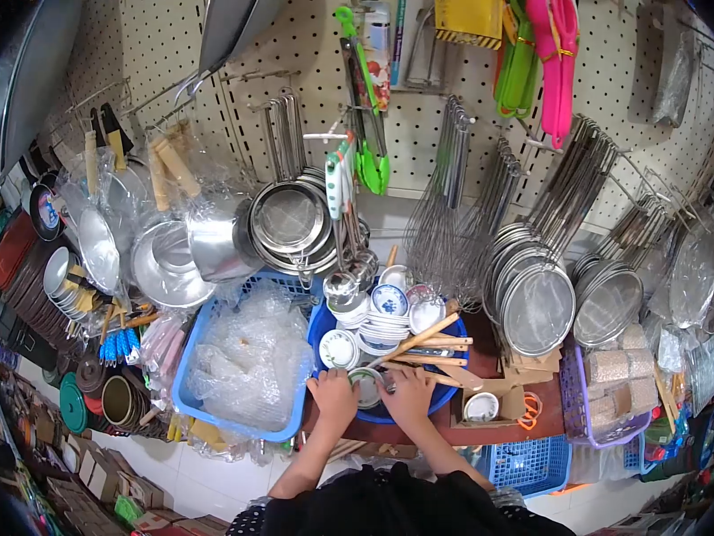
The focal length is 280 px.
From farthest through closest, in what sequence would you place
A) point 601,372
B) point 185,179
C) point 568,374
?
point 568,374 → point 601,372 → point 185,179

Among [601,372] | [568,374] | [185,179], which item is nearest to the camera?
[185,179]

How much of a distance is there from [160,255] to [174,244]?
39 millimetres

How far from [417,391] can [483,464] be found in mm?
684

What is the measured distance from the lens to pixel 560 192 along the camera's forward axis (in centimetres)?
35.7

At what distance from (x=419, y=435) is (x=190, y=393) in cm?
50.3

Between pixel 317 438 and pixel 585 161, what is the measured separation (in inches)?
24.25

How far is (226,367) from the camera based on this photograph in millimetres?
563

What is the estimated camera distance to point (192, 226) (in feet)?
1.29

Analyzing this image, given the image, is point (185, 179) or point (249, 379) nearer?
point (185, 179)

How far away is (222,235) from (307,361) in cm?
29.5

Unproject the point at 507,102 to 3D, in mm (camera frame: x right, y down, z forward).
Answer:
(157, -174, 218)

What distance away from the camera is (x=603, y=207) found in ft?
1.28

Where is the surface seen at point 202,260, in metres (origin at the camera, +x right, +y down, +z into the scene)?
(-0.260, -0.013, 0.410)

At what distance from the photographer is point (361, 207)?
1.867 ft

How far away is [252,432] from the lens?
1.426 ft

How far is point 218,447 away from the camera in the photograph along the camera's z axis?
0.80 metres

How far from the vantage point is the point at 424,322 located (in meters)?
0.56

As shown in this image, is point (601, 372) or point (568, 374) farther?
point (568, 374)

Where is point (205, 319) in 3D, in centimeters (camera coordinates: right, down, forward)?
(-39.1, 13.1, 62.3)

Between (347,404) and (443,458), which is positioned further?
(347,404)

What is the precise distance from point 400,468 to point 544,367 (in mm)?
429

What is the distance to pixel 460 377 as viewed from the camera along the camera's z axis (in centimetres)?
47.9
